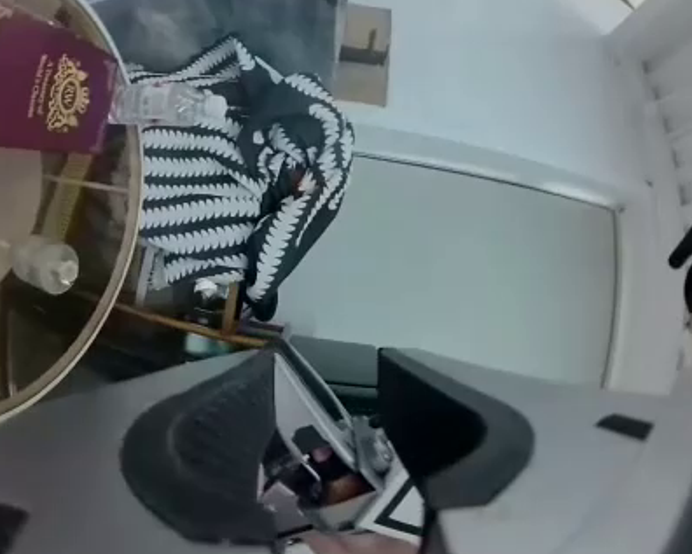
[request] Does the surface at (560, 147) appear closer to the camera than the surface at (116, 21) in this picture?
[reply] No
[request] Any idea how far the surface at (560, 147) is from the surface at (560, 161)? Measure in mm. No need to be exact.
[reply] approx 77 mm
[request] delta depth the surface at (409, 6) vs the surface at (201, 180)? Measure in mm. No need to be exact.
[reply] It's 343 mm deeper.
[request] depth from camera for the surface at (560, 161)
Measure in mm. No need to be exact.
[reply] Its depth is about 965 mm.
